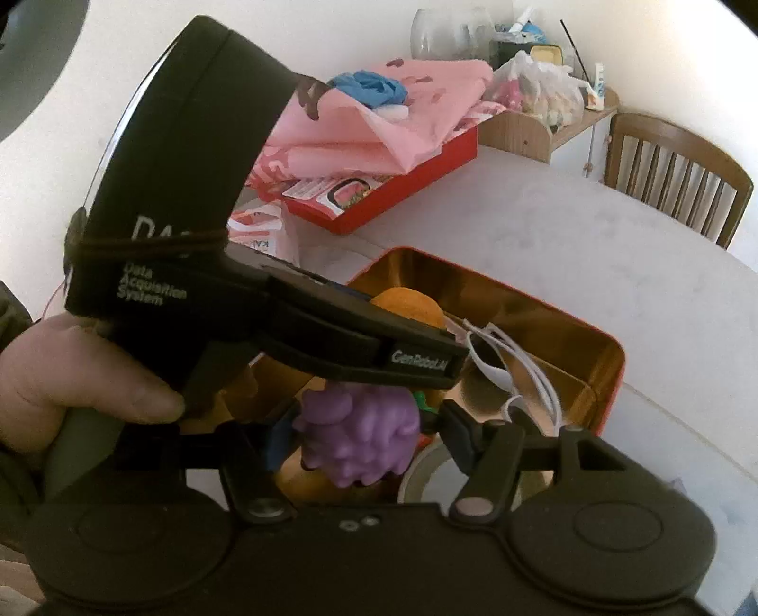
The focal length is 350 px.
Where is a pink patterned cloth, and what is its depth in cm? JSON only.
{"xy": [348, 140], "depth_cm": 25.1}
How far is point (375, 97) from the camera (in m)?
0.295
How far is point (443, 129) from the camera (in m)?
0.277
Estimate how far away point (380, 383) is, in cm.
10.4
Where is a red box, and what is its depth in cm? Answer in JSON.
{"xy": [459, 150], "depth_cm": 44.7}
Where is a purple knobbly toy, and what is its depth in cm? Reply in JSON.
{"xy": [359, 430], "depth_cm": 11.0}
